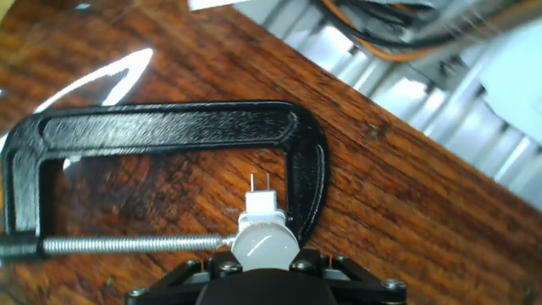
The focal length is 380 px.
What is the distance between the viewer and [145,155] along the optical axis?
0.361 meters

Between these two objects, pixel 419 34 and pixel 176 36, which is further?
pixel 176 36

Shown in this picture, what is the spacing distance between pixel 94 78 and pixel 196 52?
97 mm

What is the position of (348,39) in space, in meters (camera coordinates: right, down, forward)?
(0.070, -0.103, 0.359)

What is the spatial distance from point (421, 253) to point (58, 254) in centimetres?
34.4

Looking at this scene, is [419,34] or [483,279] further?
[483,279]

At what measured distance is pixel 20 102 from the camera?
35.8cm

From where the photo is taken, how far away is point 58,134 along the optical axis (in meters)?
0.349

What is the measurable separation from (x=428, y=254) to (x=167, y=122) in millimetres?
275

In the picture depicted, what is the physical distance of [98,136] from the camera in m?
0.350

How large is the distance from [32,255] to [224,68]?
23.8 centimetres

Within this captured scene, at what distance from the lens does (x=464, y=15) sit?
22.8 centimetres

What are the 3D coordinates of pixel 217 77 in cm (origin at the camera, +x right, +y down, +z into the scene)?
(-5.3, -6.7, 36.0)

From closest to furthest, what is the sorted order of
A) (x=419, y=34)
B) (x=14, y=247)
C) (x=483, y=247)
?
(x=419, y=34) → (x=14, y=247) → (x=483, y=247)

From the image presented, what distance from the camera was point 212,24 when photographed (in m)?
0.357

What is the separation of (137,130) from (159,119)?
0.074ft

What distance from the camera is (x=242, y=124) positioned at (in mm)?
351

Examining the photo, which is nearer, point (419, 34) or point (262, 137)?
point (419, 34)

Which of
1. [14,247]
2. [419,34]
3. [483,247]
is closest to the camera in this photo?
[419,34]

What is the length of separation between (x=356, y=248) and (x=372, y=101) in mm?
141

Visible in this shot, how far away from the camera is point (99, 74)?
14.09 inches

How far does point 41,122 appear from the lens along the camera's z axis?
34.8 cm

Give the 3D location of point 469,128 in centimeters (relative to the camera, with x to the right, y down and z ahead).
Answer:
(18.5, -1.9, 36.2)
